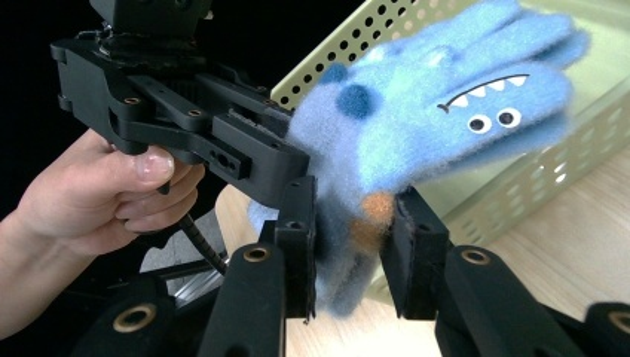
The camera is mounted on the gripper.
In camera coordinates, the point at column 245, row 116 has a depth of 16.4 centimeters.
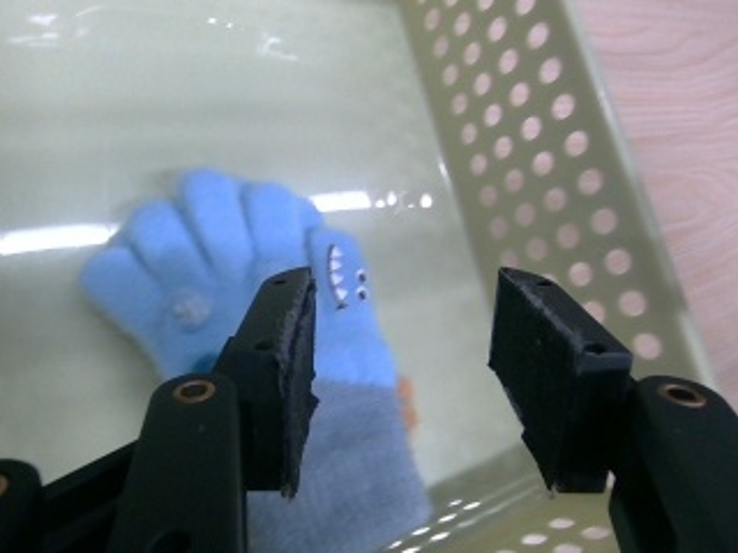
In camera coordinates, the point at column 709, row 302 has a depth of 31.1 centimeters.
